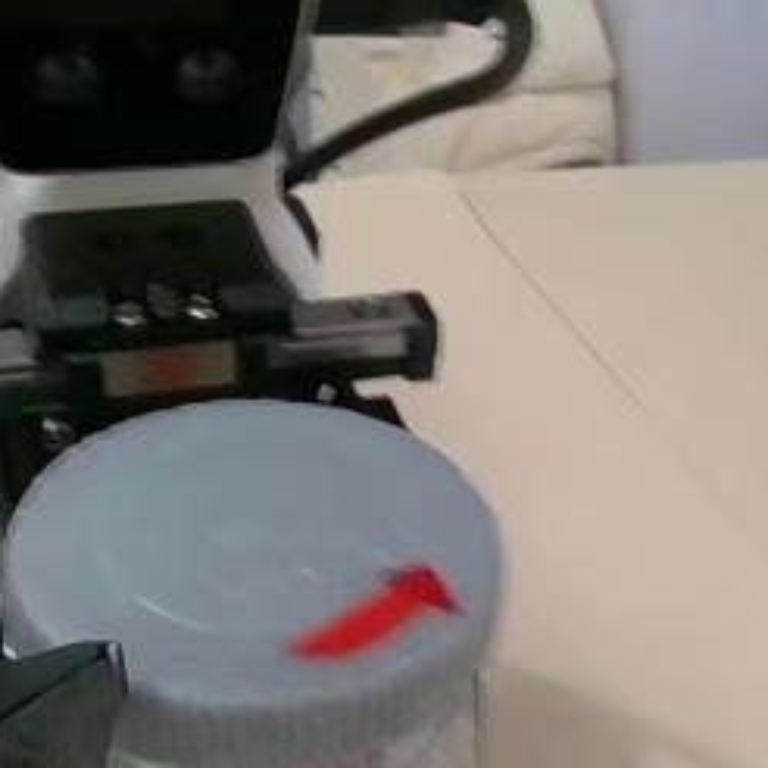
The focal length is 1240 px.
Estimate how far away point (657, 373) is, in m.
0.571
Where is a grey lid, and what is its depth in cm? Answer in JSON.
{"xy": [254, 544], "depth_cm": 12.2}
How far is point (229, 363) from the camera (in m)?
0.174
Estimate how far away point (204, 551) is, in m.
0.122
